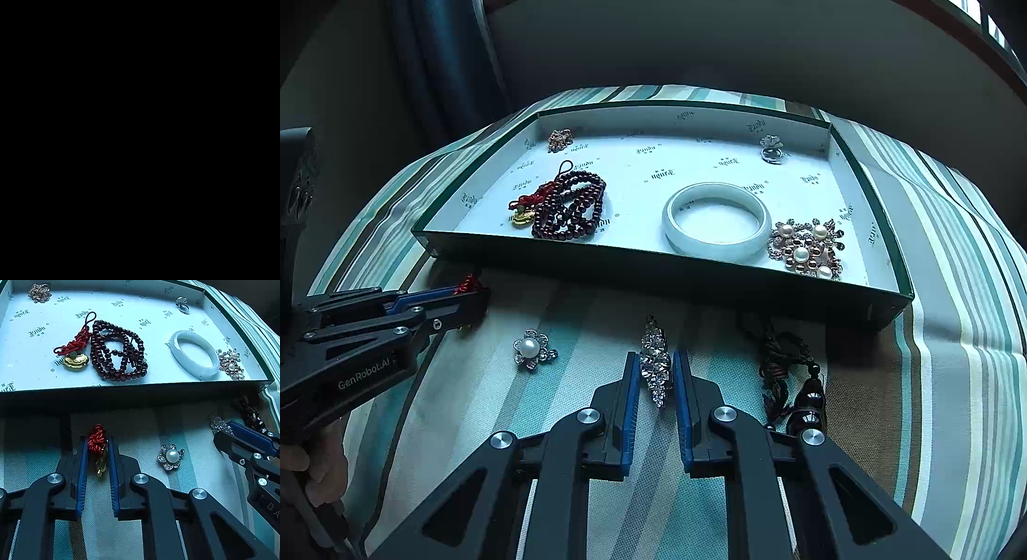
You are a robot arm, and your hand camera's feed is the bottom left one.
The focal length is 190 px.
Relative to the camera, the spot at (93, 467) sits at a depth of 12.4 cm.
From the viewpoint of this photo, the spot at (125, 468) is 9.3 cm away.
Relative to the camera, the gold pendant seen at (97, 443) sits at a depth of 12.2 cm.
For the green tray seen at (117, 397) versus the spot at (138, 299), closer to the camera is the green tray seen at (117, 397).
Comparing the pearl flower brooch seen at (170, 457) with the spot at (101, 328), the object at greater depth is the spot at (101, 328).
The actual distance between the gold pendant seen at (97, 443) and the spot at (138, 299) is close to 22.6 cm.
